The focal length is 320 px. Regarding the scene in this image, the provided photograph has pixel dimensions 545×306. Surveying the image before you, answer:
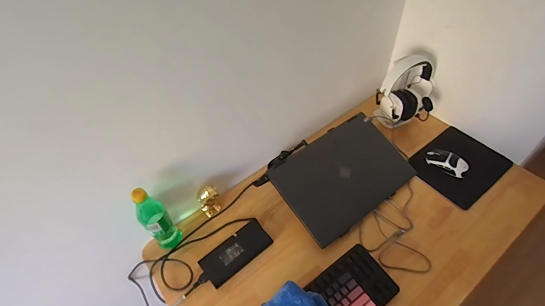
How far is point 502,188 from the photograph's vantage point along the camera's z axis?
2.908ft

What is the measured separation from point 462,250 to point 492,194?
0.680 ft

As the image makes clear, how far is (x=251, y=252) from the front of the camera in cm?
80.1

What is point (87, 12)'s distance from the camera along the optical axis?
1164mm

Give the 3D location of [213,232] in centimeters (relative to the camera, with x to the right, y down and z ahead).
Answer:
(-16.1, 21.7, 86.5)

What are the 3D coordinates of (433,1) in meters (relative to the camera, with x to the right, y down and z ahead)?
(0.439, -0.413, 0.859)

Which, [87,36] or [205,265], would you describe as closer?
[205,265]

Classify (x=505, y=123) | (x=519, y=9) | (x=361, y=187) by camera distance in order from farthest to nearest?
(x=505, y=123) > (x=361, y=187) > (x=519, y=9)

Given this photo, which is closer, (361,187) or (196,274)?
(196,274)

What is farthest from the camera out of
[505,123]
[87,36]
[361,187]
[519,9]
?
[87,36]

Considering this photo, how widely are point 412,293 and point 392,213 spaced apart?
21.3 cm

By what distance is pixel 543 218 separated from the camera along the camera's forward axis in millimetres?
1657

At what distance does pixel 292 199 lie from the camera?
832 mm

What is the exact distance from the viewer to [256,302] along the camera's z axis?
0.738 meters

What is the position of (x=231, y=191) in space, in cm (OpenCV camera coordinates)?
(-12.2, 11.3, 93.1)

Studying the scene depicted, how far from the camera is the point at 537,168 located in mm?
1909

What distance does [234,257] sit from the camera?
78.9 cm

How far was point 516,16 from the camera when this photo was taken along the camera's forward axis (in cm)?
70.2

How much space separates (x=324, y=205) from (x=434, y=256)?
29.0cm

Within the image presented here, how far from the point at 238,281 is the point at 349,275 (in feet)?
0.867

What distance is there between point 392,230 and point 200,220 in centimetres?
52.5

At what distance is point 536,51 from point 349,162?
0.519 m

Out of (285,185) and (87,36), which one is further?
(87,36)
